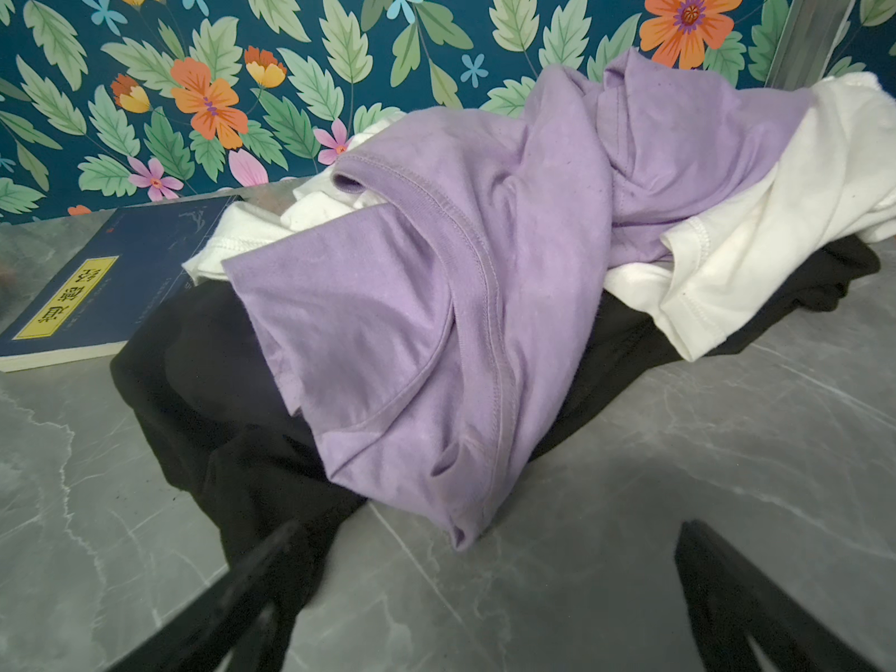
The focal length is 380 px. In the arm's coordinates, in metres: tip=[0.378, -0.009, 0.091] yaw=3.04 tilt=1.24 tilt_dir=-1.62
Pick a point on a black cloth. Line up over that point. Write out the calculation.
Black cloth: pixel (232, 449)
Spot straight below the gripper: (518, 604)
Gap right in the picture ≈ -0.116 m
Gap up in the picture ≈ 0.049 m
Picture right, in the arm's axes = (cos(yaw), sin(yaw)) = (cos(3.04), sin(3.04)) = (-0.995, 0.101)
Picture up, in the arm's axes = (-sin(yaw), cos(yaw)) = (-0.101, -0.995)
Move = gap right × picture right + gap up × picture up = -0.116 × (-0.995, 0.101) + 0.049 × (-0.101, -0.995) = (0.110, -0.060) m
Goal = tip + move = (0.378, -0.009) + (0.110, -0.060) = (0.488, -0.069) m
Length of the move = √(0.110² + (-0.060)²) = 0.125 m
Lined up to begin with (within 0.02 m)? 0.125 ≥ 0.02, so no
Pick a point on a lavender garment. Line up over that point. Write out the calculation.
Lavender garment: pixel (422, 309)
Spot straight below the gripper: (518, 604)
Gap right in the picture ≈ -0.034 m
Gap up in the picture ≈ 0.106 m
Picture right, in the arm's axes = (cos(yaw), sin(yaw)) = (cos(3.04), sin(3.04)) = (-0.995, 0.101)
Picture up, in the arm's axes = (-sin(yaw), cos(yaw)) = (-0.101, -0.995)
Move = gap right × picture right + gap up × picture up = -0.034 × (-0.995, 0.101) + 0.106 × (-0.101, -0.995) = (0.023, -0.109) m
Goal = tip + move = (0.378, -0.009) + (0.023, -0.109) = (0.401, -0.118) m
Length of the move = √(0.023² + (-0.109)²) = 0.111 m
Lined up to begin with (within 0.02 m)? 0.111 ≥ 0.02, so no
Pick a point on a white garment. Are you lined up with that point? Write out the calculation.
White garment: pixel (855, 178)
Spot straight below the gripper: (518, 604)
Gap right in the picture ≈ 0.187 m
Gap up in the picture ≈ 0.151 m
Picture right, in the arm's axes = (cos(yaw), sin(yaw)) = (cos(3.04), sin(3.04)) = (-0.995, 0.101)
Picture up, in the arm's axes = (-sin(yaw), cos(yaw)) = (-0.101, -0.995)
Move = gap right × picture right + gap up × picture up = 0.187 × (-0.995, 0.101) + 0.151 × (-0.101, -0.995) = (-0.201, -0.131) m
Goal = tip + move = (0.378, -0.009) + (-0.201, -0.131) = (0.177, -0.140) m
Length of the move = √((-0.201)² + (-0.131)²) = 0.240 m
Lined up (within 0.02 m)? 0.240 ≥ 0.02, so no
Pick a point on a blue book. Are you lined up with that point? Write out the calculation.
Blue book: pixel (124, 274)
Spot straight below the gripper: (518, 604)
Gap right in the picture ≈ -0.330 m
Gap up in the picture ≈ 0.233 m
Picture right, in the arm's axes = (cos(yaw), sin(yaw)) = (cos(3.04), sin(3.04)) = (-0.995, 0.101)
Picture up, in the arm's axes = (-sin(yaw), cos(yaw)) = (-0.101, -0.995)
Move = gap right × picture right + gap up × picture up = -0.330 × (-0.995, 0.101) + 0.233 × (-0.101, -0.995) = (0.305, -0.265) m
Goal = tip + move = (0.378, -0.009) + (0.305, -0.265) = (0.683, -0.274) m
Length of the move = √(0.305² + (-0.265)²) = 0.404 m
Lined up (within 0.02 m)? 0.404 ≥ 0.02, so no
